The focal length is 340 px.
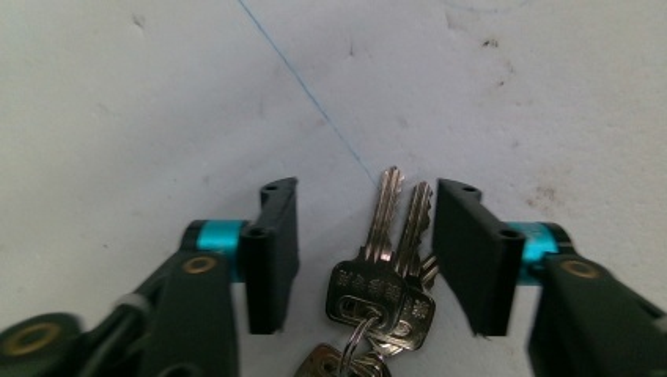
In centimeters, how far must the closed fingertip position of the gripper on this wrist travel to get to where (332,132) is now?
2.8

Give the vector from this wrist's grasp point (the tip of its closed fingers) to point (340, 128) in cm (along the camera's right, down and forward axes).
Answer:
(-0.7, -2.8, 0.2)

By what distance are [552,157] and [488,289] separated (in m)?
0.071

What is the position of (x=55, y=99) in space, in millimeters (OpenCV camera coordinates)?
(-96, -31, 117)

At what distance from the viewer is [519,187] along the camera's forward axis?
114 millimetres

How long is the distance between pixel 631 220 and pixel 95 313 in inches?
7.11

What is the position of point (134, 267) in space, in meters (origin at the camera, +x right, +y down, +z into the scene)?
(-0.066, 0.026, 0.112)

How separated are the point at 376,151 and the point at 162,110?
2.93 inches

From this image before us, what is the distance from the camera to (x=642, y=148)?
0.378ft

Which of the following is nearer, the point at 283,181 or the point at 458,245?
the point at 458,245

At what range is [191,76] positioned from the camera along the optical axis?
117mm

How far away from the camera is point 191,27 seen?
4.67 inches

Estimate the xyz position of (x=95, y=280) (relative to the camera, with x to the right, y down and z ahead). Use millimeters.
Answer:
(-79, 30, 112)

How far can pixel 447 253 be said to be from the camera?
8.6 centimetres

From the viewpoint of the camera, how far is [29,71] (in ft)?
0.385

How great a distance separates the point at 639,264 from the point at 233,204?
0.136m

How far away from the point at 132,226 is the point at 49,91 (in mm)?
56

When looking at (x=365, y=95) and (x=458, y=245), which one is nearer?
(x=458, y=245)

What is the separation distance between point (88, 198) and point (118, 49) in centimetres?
5.3

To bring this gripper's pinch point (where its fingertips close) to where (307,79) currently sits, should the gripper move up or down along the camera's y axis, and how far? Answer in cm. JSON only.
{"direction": "up", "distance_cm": 4.5}

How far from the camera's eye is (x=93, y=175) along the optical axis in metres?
0.115

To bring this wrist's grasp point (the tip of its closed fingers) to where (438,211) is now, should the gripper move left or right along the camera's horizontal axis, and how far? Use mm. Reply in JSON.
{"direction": "right", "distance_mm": 19}

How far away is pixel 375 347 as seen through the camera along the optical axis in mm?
107

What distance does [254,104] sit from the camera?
0.382 feet

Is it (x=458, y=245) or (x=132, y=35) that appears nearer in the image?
(x=458, y=245)
